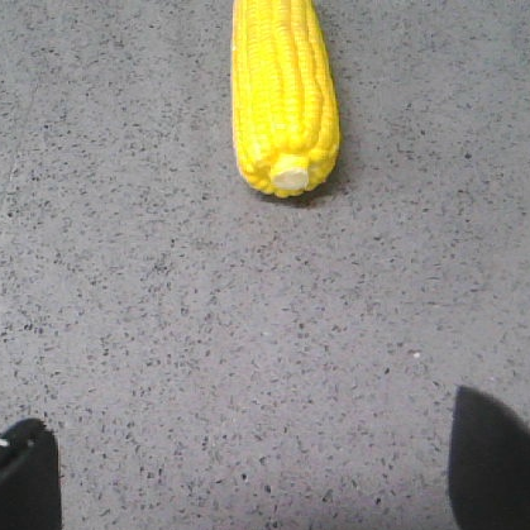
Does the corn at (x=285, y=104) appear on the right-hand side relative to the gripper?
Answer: yes
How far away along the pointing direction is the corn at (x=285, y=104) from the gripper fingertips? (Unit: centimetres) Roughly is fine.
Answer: 20 centimetres
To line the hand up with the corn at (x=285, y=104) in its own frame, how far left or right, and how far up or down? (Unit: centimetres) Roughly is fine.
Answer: right: 1 centimetre, up: 5 centimetres
